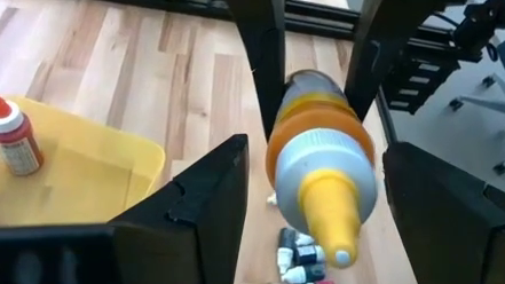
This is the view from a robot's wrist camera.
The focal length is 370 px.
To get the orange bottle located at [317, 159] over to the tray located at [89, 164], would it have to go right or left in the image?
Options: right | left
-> left
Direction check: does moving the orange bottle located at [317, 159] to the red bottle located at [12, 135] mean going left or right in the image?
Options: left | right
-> left
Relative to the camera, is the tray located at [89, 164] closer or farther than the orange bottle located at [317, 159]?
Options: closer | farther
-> farther
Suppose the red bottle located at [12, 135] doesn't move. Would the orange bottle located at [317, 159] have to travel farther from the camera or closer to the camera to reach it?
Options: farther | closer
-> farther
